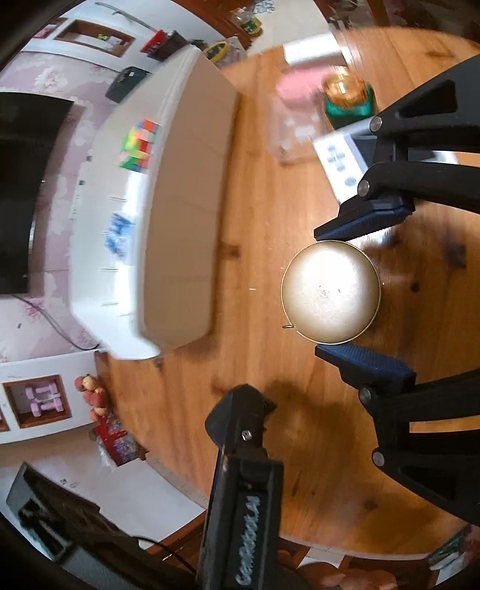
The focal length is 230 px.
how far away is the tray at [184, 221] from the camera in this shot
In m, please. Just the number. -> 0.158
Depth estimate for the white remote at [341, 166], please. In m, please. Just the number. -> 0.118
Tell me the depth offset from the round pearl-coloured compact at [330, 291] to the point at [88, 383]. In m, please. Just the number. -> 0.688
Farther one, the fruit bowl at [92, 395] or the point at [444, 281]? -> fruit bowl at [92, 395]
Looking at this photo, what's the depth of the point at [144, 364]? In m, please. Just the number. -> 0.282
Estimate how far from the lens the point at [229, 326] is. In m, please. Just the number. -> 0.195
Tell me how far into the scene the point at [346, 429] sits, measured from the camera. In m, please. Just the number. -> 0.142
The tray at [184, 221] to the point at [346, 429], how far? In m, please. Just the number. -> 0.200
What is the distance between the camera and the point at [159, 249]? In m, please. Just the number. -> 0.141
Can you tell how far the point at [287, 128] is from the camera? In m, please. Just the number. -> 0.159
